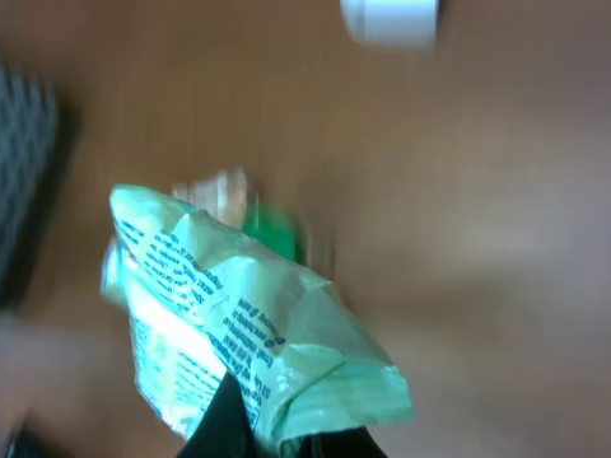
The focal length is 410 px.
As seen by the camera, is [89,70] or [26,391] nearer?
[26,391]

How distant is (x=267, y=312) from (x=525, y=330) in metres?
0.309

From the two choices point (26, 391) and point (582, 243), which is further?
point (26, 391)

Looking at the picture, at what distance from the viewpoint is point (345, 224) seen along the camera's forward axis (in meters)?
0.399

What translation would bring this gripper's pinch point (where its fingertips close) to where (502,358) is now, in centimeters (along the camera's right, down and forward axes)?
(15.8, 6.8, 23.4)

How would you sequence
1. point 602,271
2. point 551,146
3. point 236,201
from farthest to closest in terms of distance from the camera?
point 236,201 > point 551,146 > point 602,271

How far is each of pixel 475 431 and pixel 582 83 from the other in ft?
0.960

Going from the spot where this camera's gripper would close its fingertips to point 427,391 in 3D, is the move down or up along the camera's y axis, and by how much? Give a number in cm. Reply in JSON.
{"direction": "down", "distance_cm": 10.1}

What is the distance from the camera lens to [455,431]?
33.4 centimetres

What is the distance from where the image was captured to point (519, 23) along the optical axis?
0.362m

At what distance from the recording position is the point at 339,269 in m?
0.395

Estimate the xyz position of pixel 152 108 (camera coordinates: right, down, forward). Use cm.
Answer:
(-20.0, -15.7, 53.2)

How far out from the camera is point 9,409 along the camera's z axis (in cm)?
56.1

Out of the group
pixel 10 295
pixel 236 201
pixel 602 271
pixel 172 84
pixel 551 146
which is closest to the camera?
pixel 602 271

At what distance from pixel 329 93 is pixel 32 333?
20.29 inches

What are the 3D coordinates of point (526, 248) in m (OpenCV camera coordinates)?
(0.177, 0.016, 0.334)

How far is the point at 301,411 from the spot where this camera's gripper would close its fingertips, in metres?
0.026

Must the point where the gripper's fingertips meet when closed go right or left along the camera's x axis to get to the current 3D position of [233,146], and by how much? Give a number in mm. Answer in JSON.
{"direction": "left", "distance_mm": 79}

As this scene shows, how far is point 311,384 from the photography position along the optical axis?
0.236ft

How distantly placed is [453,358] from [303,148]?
244 mm

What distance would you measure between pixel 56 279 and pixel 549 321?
58.2cm

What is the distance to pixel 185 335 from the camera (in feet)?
0.338

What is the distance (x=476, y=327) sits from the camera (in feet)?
1.114

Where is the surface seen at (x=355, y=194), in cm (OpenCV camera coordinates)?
(4.8, -3.4, 40.0)

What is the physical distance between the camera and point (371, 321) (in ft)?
1.230

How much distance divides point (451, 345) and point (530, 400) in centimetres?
6.7

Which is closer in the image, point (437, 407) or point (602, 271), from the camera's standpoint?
point (602, 271)
